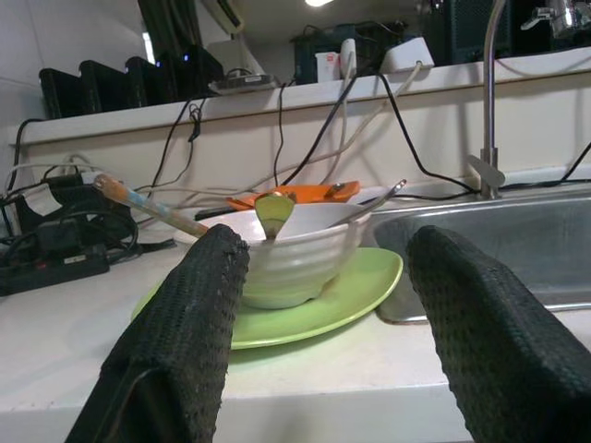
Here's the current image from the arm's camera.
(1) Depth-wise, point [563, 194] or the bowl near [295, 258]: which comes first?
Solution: the bowl near [295, 258]
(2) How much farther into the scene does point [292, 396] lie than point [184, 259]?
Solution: 11.9 centimeters
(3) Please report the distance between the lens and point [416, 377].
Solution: 20.3 centimeters
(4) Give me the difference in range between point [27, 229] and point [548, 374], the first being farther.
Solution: 54.8 centimeters
